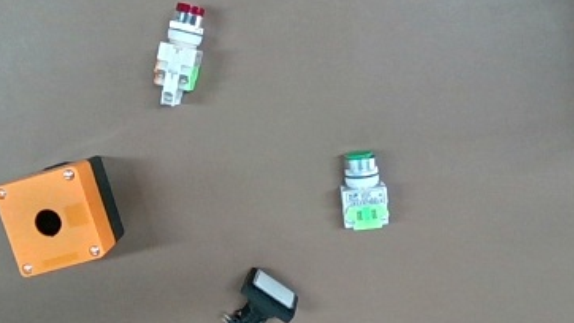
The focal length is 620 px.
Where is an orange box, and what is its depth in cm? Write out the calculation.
Location: (59, 211)
Endpoints: (7, 234), (113, 201)
Span in pixels = √((113 − 7)² + (234 − 201)²) = 111 px
True span ≈ 8.6 cm
Depth = focal length × true span / span in pixels = 620 × 8.6 / 111 = 48.0 cm
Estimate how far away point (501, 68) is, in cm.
51.8
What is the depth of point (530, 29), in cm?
51.3
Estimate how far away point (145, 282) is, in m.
0.553
